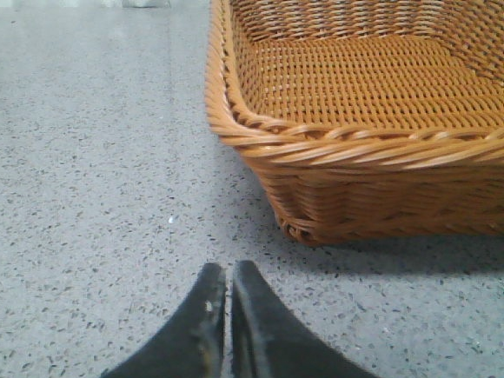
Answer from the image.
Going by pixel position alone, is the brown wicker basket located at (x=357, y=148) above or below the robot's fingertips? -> Above.
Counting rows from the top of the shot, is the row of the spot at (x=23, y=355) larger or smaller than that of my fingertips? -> Larger.
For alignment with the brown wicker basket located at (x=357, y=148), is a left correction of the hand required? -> No.
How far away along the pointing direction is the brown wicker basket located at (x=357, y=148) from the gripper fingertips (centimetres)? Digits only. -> 3.4
